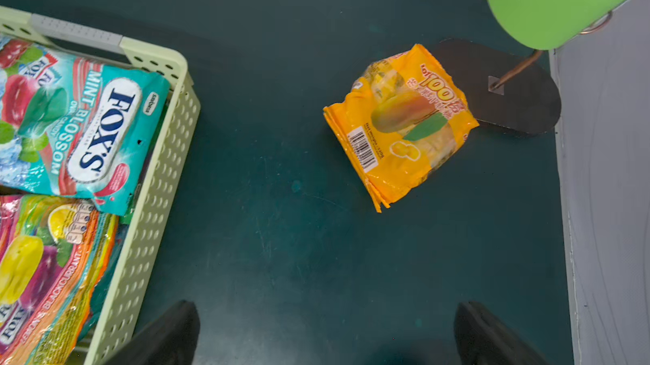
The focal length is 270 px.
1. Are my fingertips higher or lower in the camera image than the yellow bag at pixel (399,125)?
lower
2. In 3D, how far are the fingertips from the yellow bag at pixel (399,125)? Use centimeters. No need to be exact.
27 centimetres
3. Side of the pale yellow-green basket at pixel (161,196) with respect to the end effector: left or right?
left
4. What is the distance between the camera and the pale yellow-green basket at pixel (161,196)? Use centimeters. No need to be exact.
27 centimetres
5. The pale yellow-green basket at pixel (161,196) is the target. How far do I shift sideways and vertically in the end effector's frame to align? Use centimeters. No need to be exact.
16 centimetres left, 6 centimetres down
